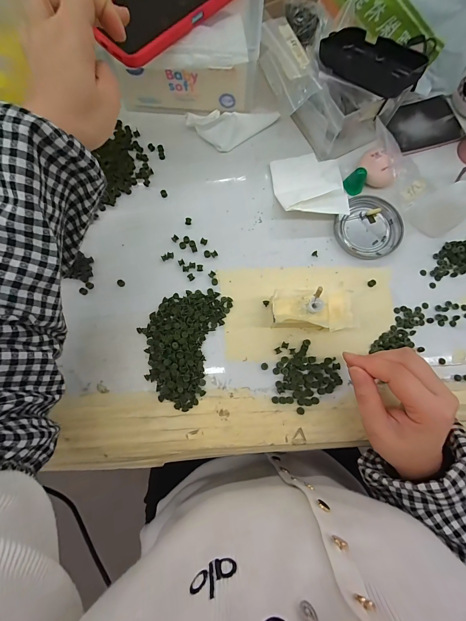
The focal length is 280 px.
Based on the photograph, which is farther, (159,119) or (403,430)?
(159,119)

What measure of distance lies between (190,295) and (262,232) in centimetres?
11.6

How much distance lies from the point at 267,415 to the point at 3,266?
262 millimetres

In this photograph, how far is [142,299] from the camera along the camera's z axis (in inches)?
12.85

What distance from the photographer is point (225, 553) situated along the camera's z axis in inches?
7.05

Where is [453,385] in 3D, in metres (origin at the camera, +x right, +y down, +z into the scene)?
(0.238, 0.081, 0.306)

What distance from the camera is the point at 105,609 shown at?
0.148 meters

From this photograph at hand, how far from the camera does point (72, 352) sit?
1.032 feet

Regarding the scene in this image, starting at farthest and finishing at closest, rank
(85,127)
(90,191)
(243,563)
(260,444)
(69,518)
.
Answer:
(69,518) → (260,444) → (90,191) → (85,127) → (243,563)

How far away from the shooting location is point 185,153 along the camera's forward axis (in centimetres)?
36.4

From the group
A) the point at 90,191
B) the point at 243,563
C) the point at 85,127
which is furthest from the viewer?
the point at 90,191

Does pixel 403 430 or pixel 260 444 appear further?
pixel 260 444

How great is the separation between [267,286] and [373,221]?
15.6 cm

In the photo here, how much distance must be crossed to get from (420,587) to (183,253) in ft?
1.114

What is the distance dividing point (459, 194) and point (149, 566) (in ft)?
1.345

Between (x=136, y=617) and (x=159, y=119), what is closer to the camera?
(x=136, y=617)

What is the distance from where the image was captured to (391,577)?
0.181 meters

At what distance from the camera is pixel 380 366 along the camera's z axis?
0.238m

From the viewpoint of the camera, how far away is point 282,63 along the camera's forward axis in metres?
0.301

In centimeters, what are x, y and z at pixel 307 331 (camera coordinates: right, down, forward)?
(8.4, 2.4, 32.0)

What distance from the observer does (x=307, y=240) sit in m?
0.341

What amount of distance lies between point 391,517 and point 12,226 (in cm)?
36.0

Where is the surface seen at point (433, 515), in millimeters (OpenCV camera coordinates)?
(176, 180, 248)
